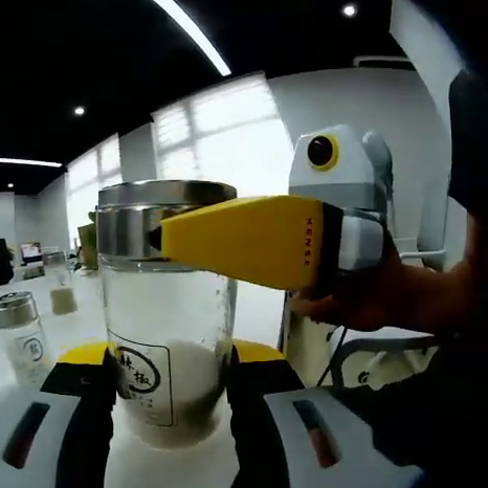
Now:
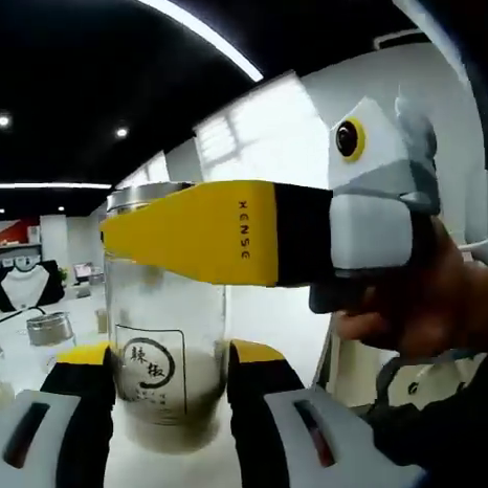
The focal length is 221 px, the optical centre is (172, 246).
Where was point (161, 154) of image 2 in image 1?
[115, 137]
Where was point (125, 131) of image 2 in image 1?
[82, 110]
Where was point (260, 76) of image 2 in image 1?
[228, 72]
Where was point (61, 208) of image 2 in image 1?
[10, 185]
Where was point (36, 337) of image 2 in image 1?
[0, 319]
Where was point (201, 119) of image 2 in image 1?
[161, 106]
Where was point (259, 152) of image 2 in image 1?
[215, 143]
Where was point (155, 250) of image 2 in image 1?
moved
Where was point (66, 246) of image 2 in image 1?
[13, 225]
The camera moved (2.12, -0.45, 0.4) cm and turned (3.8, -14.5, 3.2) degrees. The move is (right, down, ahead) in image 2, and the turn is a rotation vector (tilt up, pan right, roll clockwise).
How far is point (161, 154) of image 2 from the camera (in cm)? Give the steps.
Match in image 1: (115, 137)
Lens distortion: too large to triangulate
Depth ≈ 337.0 cm
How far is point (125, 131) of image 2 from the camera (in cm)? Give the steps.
Match in image 1: (82, 110)
Lens distortion: too large to triangulate
Depth ≈ 292.4 cm
